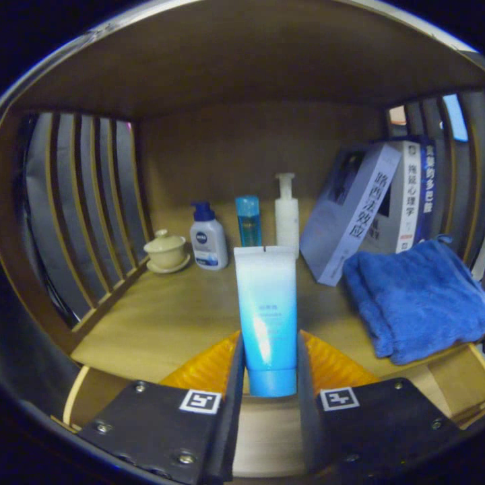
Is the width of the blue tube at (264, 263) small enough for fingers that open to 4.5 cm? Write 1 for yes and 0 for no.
1

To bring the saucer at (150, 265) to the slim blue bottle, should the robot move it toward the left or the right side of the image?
right

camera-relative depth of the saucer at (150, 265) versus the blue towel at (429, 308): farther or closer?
farther

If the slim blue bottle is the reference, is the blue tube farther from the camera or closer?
closer

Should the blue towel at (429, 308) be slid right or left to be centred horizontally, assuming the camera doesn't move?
left

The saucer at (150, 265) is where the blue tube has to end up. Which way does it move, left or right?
left

